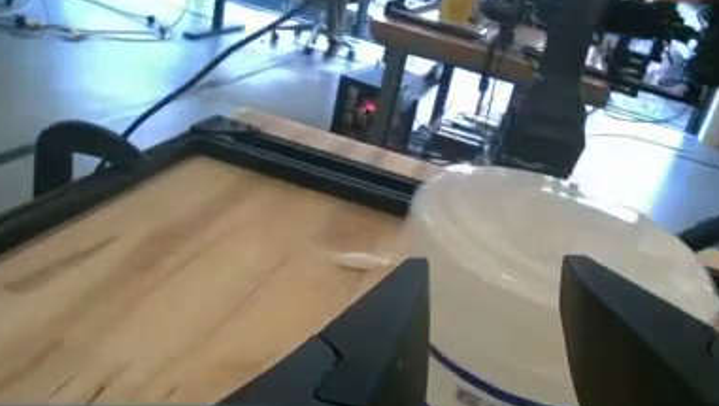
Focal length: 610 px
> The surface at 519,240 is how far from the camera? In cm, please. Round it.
around 18 cm
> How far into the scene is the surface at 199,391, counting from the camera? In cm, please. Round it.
around 40 cm
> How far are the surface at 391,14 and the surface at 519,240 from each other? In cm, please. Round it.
around 187 cm
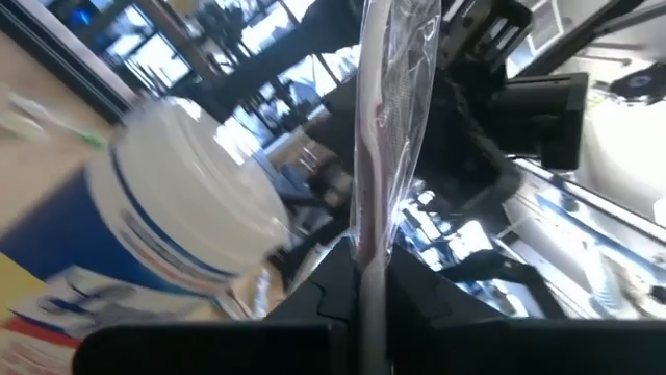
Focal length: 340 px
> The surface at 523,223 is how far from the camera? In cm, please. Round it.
around 422 cm
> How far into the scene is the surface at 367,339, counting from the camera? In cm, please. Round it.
around 7 cm
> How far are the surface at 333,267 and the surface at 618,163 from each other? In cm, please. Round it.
around 362 cm
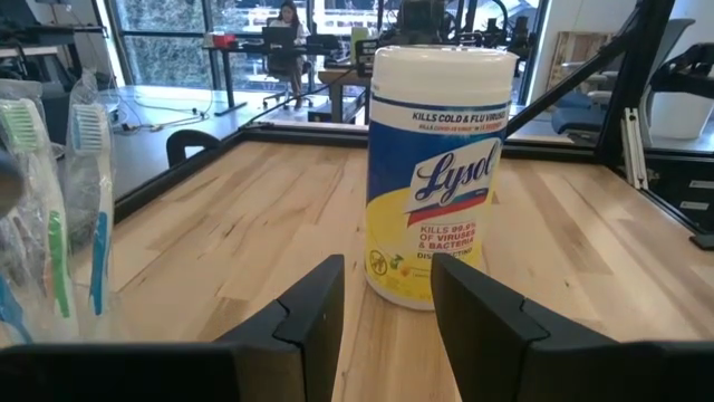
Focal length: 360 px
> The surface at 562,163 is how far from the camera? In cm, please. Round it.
around 68 cm
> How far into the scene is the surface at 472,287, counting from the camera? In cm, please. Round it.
around 8 cm
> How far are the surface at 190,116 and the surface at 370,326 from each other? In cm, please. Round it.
around 428 cm
